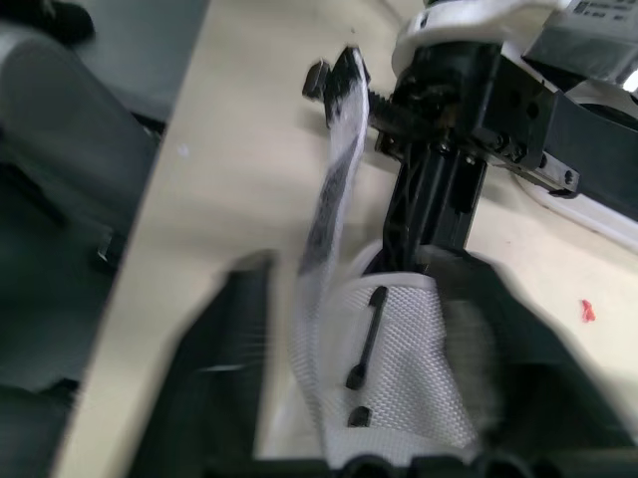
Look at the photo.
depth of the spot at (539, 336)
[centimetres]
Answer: 7.2
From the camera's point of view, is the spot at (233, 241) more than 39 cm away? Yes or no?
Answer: No
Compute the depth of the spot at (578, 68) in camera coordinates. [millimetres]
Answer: 99
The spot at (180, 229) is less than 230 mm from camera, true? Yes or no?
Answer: Yes
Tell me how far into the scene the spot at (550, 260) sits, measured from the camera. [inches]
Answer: 10.0
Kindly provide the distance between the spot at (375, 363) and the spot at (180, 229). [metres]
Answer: 0.097
